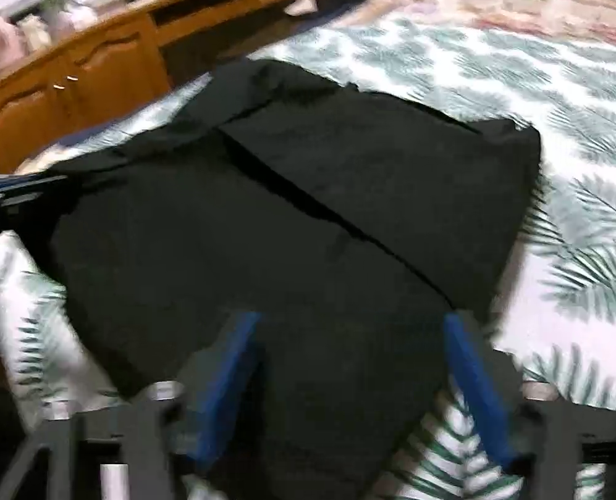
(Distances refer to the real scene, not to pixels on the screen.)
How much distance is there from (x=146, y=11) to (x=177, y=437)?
59.41 inches

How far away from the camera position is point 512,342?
0.205 m

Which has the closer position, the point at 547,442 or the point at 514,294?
the point at 547,442

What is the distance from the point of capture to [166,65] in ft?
4.384

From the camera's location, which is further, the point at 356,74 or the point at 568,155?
the point at 356,74

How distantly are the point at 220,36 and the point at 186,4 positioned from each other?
0.245 meters

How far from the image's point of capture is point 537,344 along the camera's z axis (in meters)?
0.200

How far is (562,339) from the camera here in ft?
0.645

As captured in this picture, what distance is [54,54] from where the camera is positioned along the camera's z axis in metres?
0.922

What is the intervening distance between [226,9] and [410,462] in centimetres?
177.2

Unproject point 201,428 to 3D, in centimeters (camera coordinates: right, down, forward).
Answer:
(-2.3, 3.7, 7.2)

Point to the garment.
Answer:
(292, 244)

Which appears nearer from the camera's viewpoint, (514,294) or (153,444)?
(153,444)

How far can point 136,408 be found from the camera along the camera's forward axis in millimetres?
75

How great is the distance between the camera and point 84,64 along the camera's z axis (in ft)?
3.385

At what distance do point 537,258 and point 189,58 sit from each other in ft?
5.090

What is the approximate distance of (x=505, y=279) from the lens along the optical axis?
0.793 ft

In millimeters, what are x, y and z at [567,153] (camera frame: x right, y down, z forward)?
(273, -99, 335)
